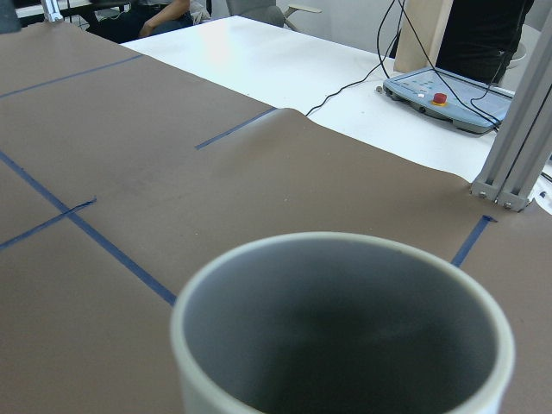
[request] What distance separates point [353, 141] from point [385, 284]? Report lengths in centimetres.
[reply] 52.4
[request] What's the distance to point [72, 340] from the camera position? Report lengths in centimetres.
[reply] 36.0
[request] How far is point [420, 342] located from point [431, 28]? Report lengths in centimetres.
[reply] 110.9
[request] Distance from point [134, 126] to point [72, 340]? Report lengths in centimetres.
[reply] 41.5
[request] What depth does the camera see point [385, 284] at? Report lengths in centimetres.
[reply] 15.5
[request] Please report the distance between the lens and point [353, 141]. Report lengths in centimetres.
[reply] 65.4
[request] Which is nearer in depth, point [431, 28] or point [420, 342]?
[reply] point [420, 342]
